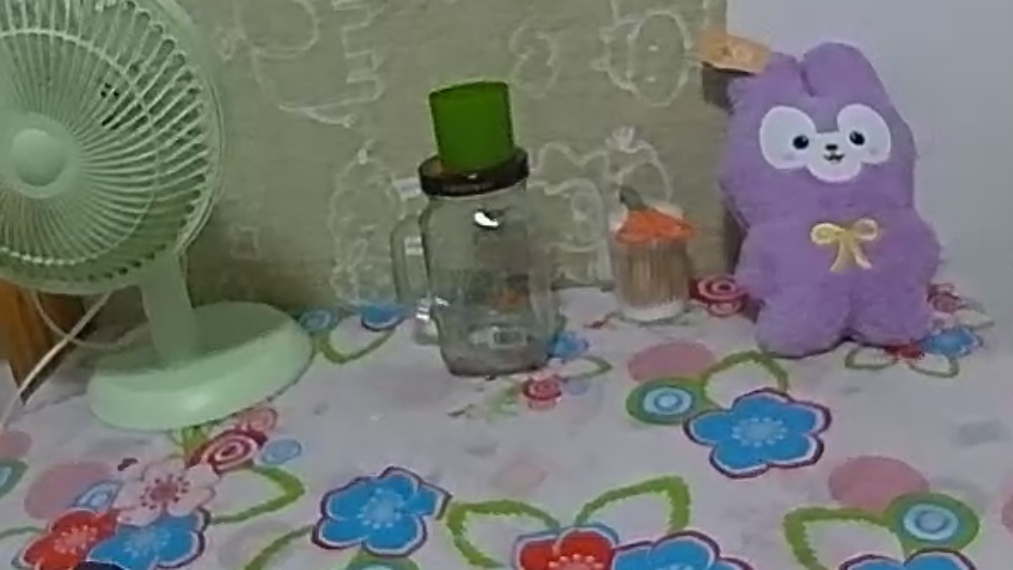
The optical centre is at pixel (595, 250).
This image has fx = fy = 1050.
[request] x, y, z in cm of the green desk fan relative to the camera (x right, y down, z forward)?
[reply] -29.1, -5.4, 56.2
[request] Find the purple plush bunny in the camera frame (x right, y down, z forward) and report its coordinates in cm.
[reply] 15.6, -4.3, 67.0
